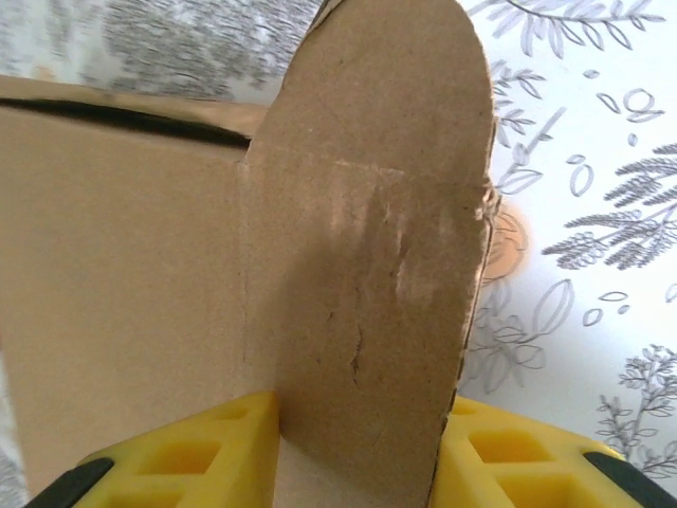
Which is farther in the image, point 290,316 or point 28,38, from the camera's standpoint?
point 28,38

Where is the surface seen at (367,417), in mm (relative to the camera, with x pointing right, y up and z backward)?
(5, -31, -79)

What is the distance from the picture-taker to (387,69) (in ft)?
0.225

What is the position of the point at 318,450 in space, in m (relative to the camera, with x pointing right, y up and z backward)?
(-0.005, -0.041, -0.087)

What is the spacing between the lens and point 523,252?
130mm

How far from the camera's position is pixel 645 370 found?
0.405 feet

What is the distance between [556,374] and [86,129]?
16.7cm

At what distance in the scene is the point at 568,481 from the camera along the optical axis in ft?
0.188

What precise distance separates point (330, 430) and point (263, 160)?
0.057m

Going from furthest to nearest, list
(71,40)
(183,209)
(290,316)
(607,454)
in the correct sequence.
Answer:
(71,40) > (183,209) > (290,316) > (607,454)

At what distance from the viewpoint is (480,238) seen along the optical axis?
64mm

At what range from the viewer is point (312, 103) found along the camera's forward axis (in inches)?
3.00

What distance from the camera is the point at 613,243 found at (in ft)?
0.390

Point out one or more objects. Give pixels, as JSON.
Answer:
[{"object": "box", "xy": [128, 266]}]

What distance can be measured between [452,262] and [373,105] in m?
0.030

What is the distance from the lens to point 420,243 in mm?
69

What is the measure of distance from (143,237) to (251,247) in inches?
1.93

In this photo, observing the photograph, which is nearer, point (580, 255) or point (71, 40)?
point (580, 255)
